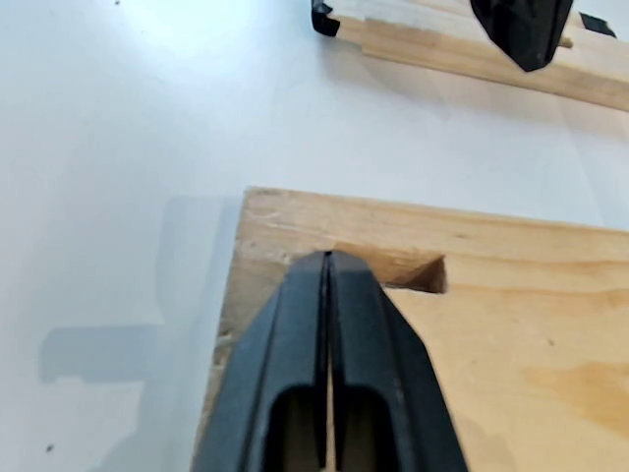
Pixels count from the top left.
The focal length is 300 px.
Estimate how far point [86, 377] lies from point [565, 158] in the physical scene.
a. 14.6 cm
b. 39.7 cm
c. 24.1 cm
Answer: c
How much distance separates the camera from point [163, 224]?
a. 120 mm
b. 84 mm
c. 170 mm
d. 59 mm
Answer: a
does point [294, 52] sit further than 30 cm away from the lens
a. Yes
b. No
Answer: b
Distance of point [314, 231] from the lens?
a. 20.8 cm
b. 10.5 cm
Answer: b
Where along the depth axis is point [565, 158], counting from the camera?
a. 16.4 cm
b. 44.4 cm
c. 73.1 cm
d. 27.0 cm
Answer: a
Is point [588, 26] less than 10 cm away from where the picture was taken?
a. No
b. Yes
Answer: a
